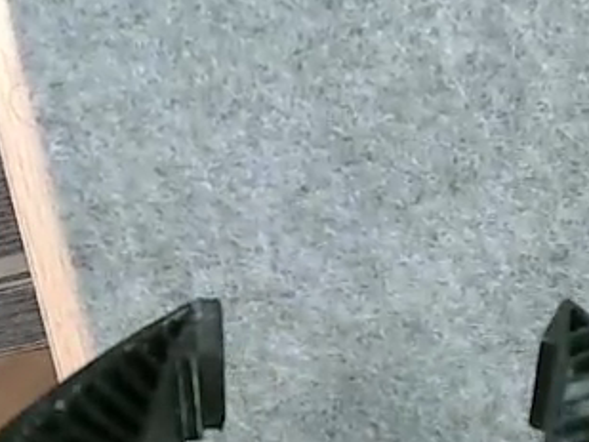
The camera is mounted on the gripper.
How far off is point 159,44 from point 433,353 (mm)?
Close to 87mm.

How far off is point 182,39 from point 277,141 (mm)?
Close to 29mm.

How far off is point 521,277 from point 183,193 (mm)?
Close to 72mm.

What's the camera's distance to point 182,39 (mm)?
I'd say 179mm.

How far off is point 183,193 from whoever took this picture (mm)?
183mm, roughly.

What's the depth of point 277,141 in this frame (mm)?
It's roughly 181mm from the lens.

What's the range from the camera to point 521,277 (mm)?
Its depth is about 182mm.

